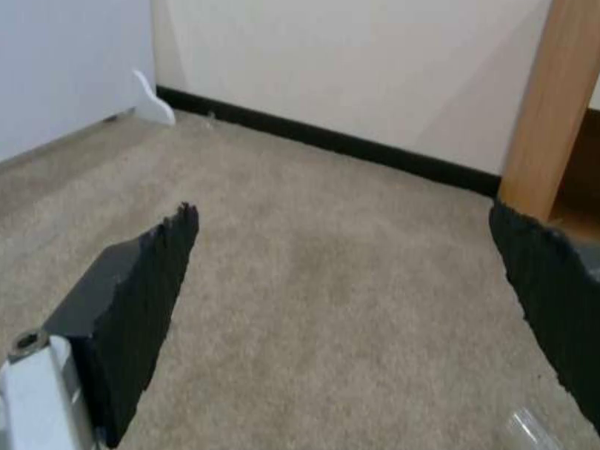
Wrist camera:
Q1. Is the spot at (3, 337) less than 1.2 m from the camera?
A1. Yes

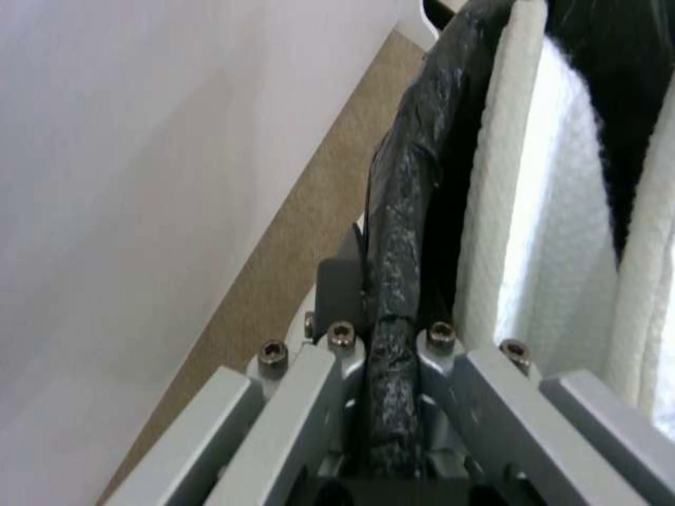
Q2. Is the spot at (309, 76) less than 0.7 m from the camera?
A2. Yes

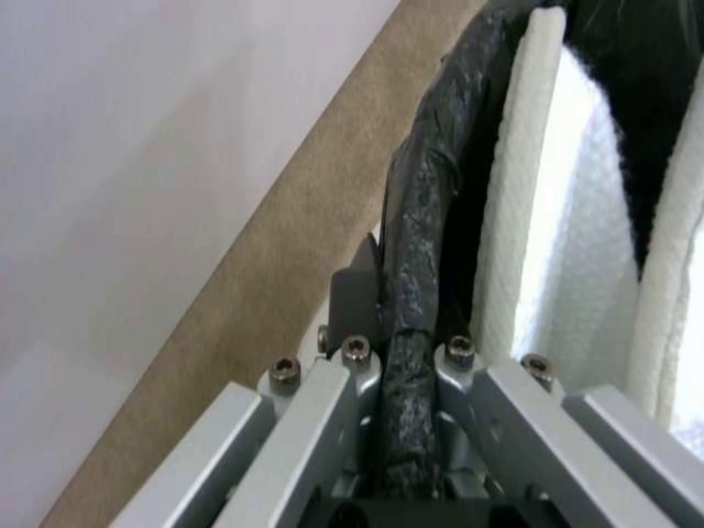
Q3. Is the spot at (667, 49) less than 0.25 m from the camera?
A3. Yes

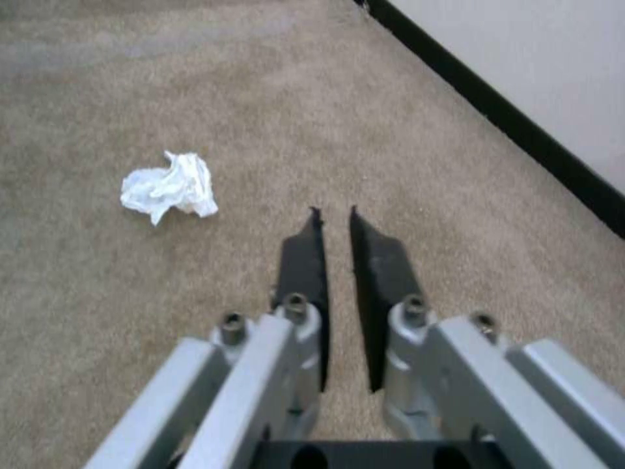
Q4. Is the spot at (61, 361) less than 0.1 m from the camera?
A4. No

